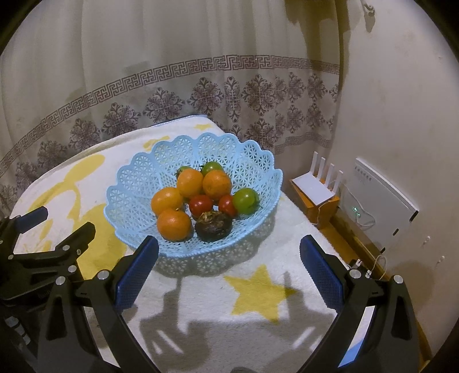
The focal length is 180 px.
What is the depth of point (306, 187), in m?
0.882
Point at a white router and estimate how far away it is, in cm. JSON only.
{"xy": [315, 192], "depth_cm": 84.3}
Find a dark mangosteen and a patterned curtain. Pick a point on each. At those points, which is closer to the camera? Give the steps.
Dark mangosteen: at (213, 225), depth ≈ 17.5 cm
Patterned curtain: at (201, 86), depth ≈ 52.5 cm
Comparison: 17.5 < 52.5
Closer to the camera: dark mangosteen
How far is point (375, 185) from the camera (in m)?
0.606
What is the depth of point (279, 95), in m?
0.620
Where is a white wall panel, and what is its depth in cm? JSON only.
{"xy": [379, 201], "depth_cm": 60.3}
